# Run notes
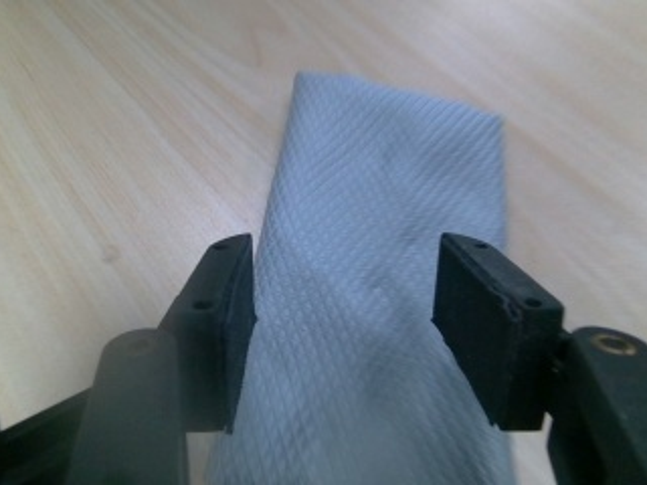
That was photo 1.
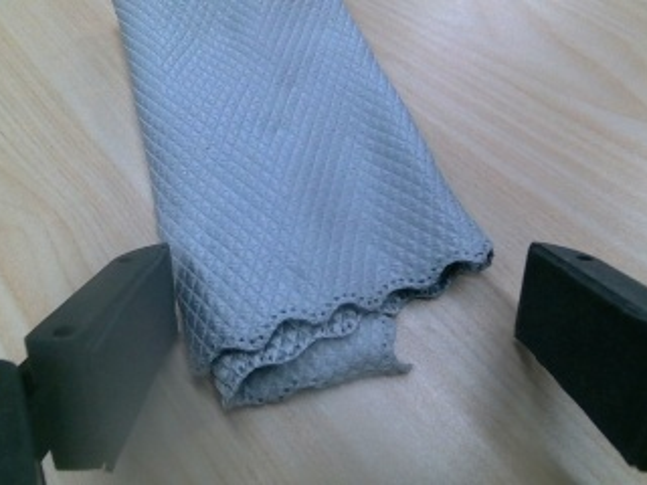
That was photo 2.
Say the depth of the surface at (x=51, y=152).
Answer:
Approximately 126 millimeters.
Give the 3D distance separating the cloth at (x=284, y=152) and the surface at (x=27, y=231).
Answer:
Approximately 72 millimeters.
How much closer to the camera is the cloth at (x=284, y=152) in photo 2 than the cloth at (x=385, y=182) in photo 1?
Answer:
34 millimeters.
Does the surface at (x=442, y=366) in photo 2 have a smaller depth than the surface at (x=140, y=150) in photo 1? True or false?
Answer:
True.
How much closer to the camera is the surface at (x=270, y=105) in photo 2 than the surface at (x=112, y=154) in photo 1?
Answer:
29 millimeters.
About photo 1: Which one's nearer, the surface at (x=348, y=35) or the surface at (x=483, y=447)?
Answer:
The surface at (x=483, y=447).
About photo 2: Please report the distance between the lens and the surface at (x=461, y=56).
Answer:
Approximately 149 millimeters.
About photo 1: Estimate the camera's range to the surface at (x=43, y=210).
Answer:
Approximately 141 millimeters.
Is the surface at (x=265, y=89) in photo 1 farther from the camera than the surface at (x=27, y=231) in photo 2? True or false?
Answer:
True.
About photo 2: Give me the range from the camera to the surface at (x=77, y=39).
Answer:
Approximately 151 millimeters.
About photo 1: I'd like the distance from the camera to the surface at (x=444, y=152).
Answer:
Approximately 155 millimeters.
